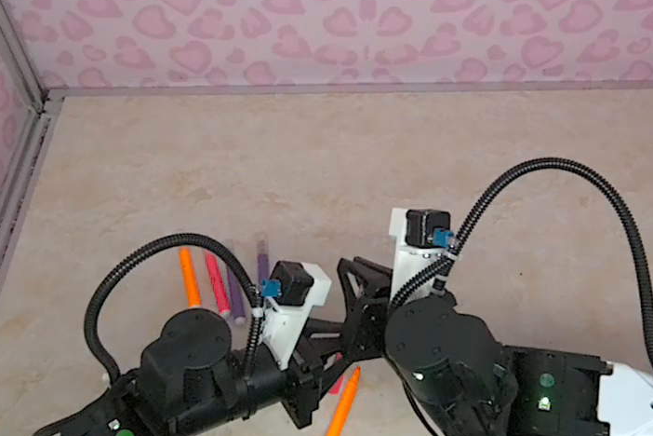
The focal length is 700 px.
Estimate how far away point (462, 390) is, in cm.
50.7
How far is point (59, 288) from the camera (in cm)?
99.8
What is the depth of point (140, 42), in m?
1.188
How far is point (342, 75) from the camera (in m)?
1.252
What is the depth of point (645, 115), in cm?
120.9
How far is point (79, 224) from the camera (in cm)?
106.1
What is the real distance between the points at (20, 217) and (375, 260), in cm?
55.4
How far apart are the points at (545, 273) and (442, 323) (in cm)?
54.9
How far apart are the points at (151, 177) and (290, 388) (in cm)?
57.9
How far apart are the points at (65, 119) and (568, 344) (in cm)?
88.3
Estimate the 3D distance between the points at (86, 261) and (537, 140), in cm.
74.1
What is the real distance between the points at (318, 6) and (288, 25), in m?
0.063
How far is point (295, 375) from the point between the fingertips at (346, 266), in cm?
12.7
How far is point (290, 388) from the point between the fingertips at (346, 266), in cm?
13.0
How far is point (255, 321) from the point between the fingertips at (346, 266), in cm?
13.4
